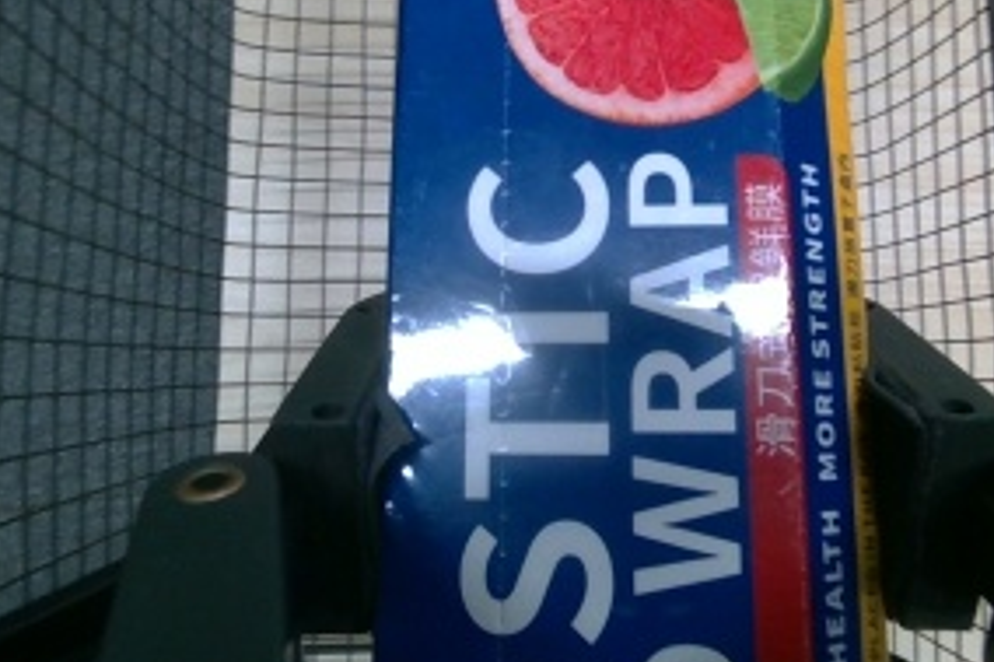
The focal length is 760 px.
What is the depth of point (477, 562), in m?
0.075
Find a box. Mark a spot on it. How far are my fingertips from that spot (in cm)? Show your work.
Where the fingertips would meet: pixel (600, 345), depth ≈ 11.4 cm
Box: pixel (631, 548), depth ≈ 7.5 cm
Ahead = object depth − fingertip depth = 7.5 − 11.4 = -3.9 cm
Right of the fingertips ≈ 0.0 cm
Down from the fingertips ≈ 1.8 cm
Distance = √(ahead² + right² + down²) = √((-3.9)² + 0.0² + 1.8²) = 4.3 cm
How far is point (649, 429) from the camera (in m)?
0.078
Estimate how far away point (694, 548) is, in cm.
7.5
